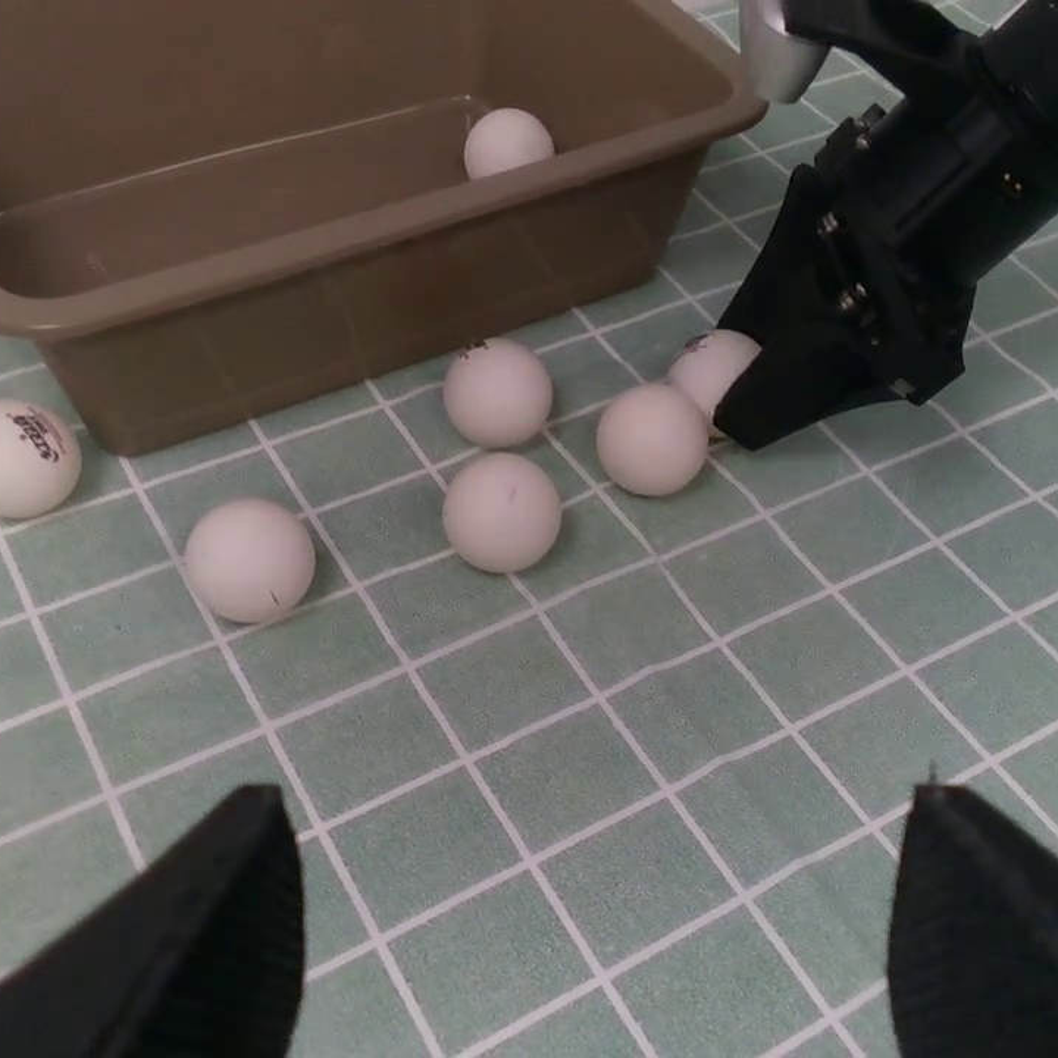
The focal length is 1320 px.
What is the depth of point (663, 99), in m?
0.541
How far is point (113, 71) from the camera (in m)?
0.570
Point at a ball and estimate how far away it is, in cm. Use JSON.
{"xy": [13, 443], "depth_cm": 43.2}
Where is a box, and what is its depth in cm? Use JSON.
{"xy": [196, 210], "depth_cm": 58.5}
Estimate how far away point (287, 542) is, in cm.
41.7
